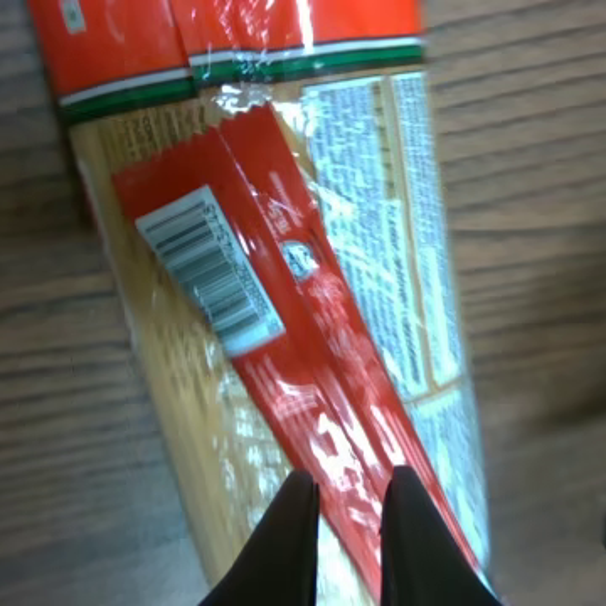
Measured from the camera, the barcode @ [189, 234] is 10.7 centimetres away.
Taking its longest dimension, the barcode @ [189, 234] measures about 3.3 centimetres.
